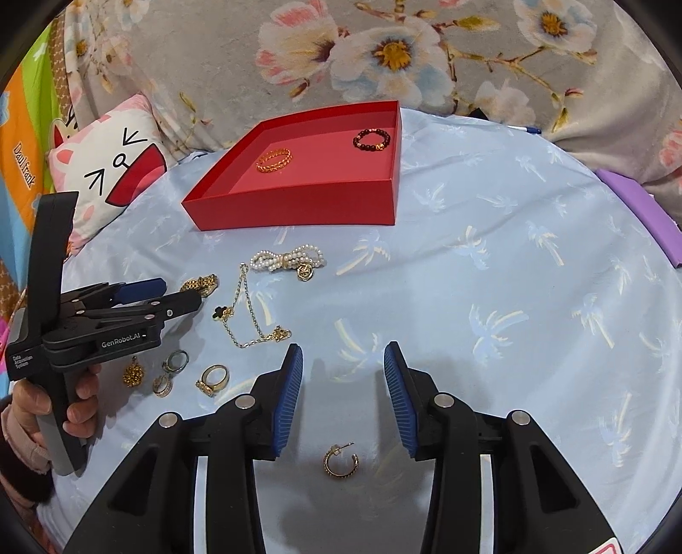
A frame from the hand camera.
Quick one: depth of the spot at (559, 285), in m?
0.159 m.
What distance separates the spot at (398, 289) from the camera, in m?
0.183 m.
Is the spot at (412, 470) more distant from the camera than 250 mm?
No.
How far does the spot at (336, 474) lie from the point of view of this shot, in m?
0.108 m.
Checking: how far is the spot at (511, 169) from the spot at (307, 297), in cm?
30.2 cm.
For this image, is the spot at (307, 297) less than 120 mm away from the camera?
No.
